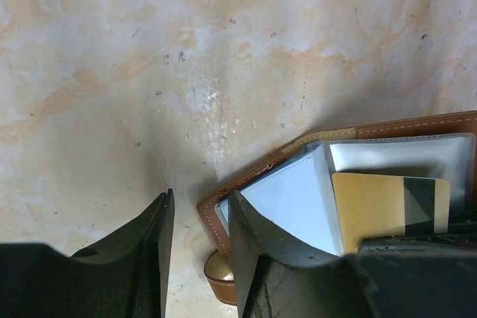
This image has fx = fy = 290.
If the robot picked up the brown leather wallet at (459, 123), it would carry it to the strap at (217, 271) by moving it to the left in the frame.
The vertical direction in the picture that takes the brown leather wallet at (459, 123) to the strap at (217, 271) is down.
